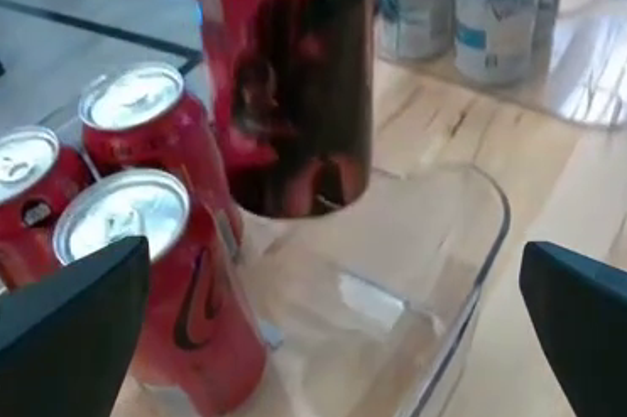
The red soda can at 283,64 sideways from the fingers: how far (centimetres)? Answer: 1.2 cm left
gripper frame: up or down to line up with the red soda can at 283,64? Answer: up
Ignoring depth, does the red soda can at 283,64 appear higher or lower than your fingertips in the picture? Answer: higher
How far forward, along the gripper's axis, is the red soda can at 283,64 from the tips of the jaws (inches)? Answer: 3.2 in
